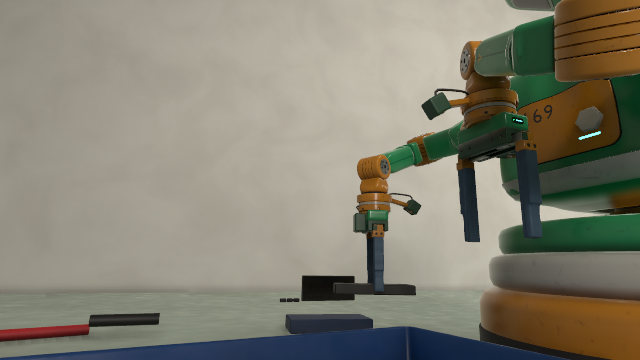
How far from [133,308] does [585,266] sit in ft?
3.85

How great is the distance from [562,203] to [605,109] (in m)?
0.17

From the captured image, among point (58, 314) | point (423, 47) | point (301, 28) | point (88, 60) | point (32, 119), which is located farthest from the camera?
point (423, 47)

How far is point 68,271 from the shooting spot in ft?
5.40

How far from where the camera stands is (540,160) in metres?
0.53

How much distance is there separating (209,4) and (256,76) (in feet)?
1.56

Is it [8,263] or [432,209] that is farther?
[432,209]

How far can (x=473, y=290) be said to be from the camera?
242.2cm

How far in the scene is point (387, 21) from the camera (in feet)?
8.51

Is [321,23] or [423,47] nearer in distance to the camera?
[321,23]

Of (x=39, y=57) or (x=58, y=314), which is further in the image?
(x=39, y=57)

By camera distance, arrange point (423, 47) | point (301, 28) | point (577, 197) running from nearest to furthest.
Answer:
point (577, 197)
point (301, 28)
point (423, 47)

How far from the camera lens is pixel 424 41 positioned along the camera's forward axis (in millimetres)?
2686

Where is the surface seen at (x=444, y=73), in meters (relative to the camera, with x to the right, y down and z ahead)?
(0.884, -0.756, 2.697)

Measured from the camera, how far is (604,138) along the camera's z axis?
453 mm

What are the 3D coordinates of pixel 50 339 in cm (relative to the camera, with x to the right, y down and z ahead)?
(-48.5, 28.7, 68.4)

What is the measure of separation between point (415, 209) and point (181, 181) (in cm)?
143.4

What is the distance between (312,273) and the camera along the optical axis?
80.69 inches

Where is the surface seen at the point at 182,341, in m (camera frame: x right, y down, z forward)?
(-0.249, 0.293, 0.689)

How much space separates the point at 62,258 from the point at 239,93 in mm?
1149

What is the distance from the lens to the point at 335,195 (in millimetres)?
2192

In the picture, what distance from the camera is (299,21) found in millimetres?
2332

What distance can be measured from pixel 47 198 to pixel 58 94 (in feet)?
1.60
